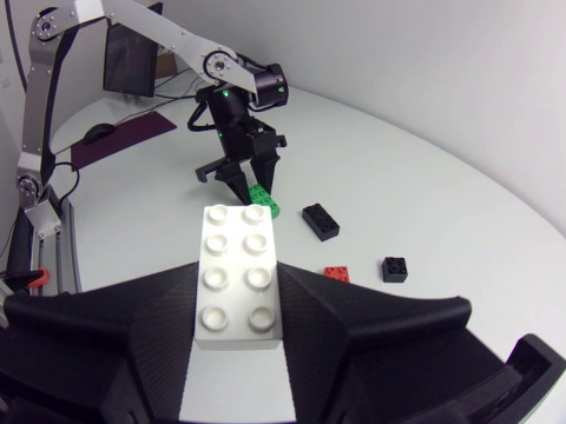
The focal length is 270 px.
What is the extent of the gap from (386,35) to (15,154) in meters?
3.244

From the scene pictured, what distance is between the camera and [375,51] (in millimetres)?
664

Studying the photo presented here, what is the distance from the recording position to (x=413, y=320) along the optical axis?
4.1 centimetres

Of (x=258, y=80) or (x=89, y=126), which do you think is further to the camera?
(x=89, y=126)

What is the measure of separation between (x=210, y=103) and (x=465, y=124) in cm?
63.2

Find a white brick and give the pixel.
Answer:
(238,277)

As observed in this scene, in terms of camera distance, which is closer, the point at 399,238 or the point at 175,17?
the point at 399,238

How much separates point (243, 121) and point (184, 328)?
1.088 ft

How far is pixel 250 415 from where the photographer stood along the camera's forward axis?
0.726 ft

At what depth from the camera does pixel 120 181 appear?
0.530 meters

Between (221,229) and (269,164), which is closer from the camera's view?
(221,229)

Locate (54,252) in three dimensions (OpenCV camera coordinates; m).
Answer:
(-0.364, 0.074, 0.316)

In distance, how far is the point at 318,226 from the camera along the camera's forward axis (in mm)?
408

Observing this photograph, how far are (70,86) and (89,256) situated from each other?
2.683 metres

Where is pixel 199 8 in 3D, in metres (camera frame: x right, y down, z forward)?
(-0.448, -1.214, 1.205)

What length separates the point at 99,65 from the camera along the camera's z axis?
194.7 cm

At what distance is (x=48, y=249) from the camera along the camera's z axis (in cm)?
31.9

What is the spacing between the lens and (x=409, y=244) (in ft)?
1.313
